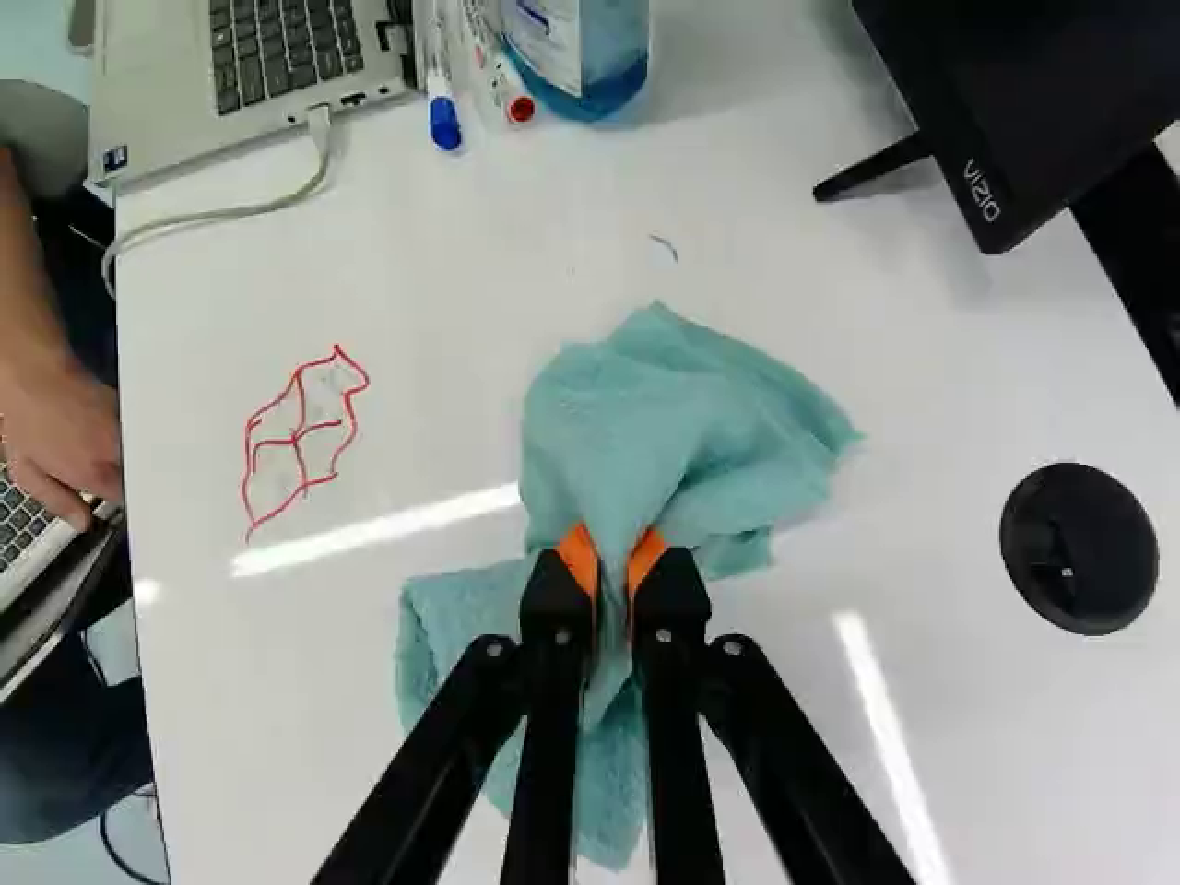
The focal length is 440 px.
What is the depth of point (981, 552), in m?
0.231
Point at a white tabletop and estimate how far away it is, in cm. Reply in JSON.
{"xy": [240, 738], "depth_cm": 22.1}
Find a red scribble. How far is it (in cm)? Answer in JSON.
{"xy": [301, 443], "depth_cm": 25.2}
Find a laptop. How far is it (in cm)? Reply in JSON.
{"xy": [247, 67], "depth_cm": 28.7}
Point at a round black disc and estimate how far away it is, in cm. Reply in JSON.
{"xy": [1079, 548], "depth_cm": 22.8}
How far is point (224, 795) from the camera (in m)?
0.216
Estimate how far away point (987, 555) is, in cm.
23.0
